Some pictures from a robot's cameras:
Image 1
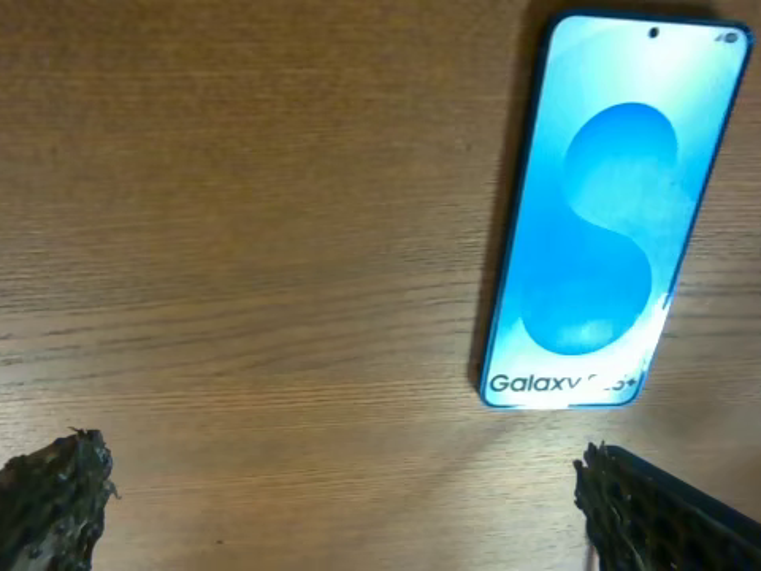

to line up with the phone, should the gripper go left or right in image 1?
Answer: right
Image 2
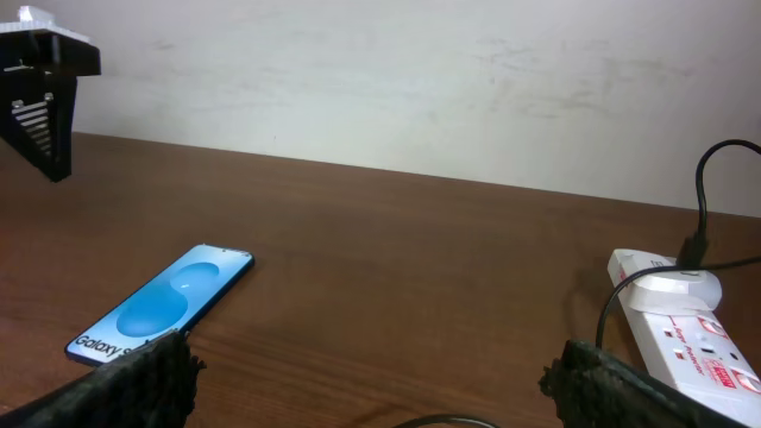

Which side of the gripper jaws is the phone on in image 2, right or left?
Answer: left
